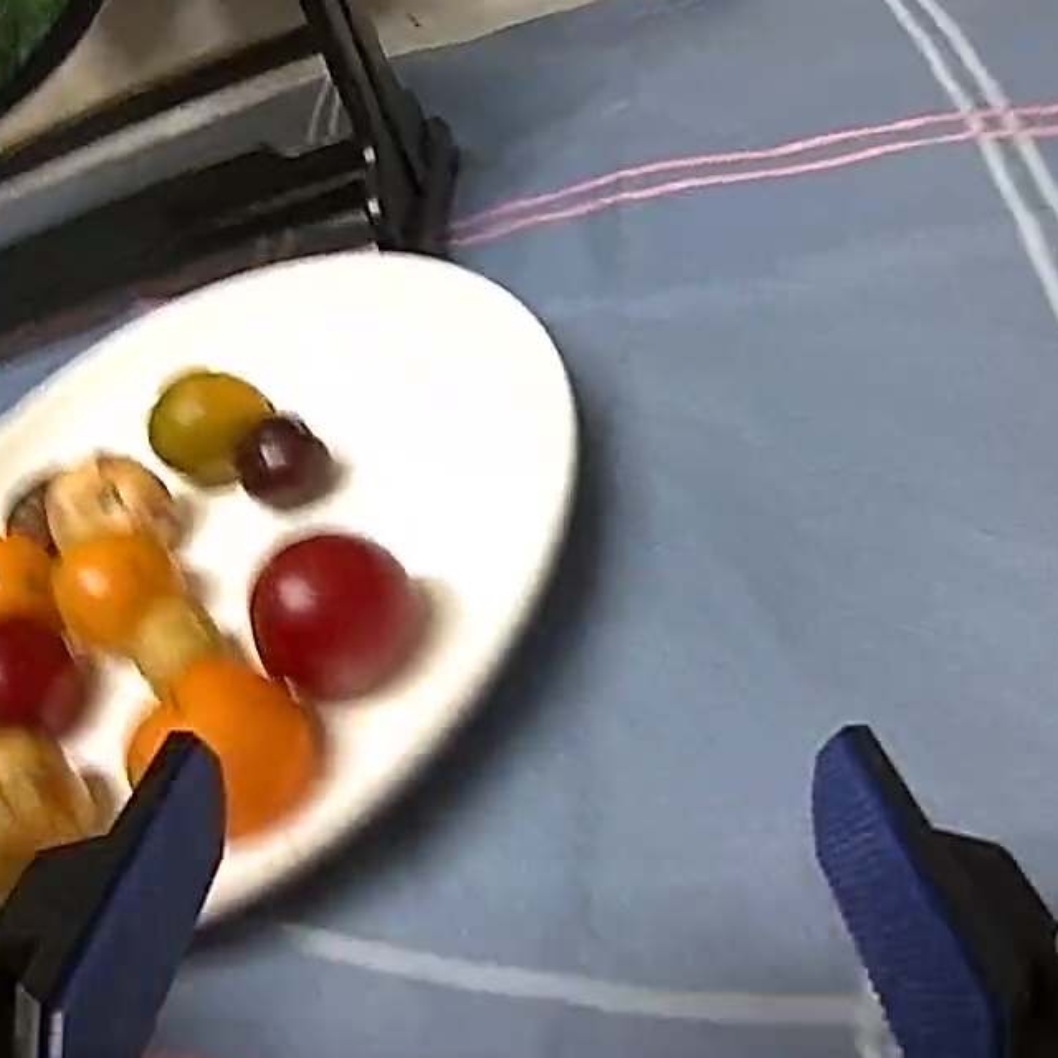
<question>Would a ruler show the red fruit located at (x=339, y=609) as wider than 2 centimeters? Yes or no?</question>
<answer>yes</answer>
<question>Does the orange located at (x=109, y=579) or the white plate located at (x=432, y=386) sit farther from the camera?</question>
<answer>The white plate sits farther back.</answer>
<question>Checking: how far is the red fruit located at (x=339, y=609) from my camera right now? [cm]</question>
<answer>About 22.5 centimeters.</answer>
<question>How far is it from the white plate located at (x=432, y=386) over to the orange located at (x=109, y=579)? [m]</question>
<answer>Roughly 0.114 meters in a straight line.</answer>
